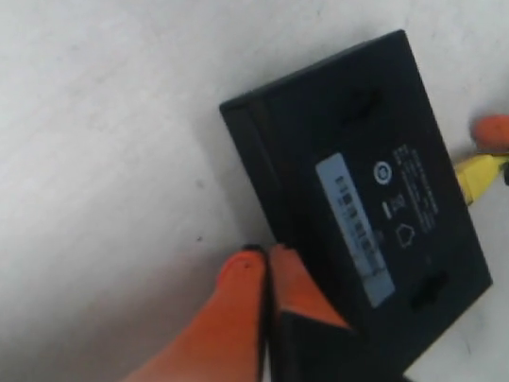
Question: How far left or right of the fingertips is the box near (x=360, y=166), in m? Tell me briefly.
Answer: 0.023 meters right, roughly.

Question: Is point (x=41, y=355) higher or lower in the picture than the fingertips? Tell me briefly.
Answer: Point (x=41, y=355) is lower in the picture.

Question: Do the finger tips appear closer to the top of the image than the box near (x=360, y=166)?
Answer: No.

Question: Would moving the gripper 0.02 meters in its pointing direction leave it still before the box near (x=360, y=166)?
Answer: No.

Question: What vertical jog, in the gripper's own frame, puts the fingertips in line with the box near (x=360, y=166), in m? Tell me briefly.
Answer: 0.027 meters up in the tool frame.

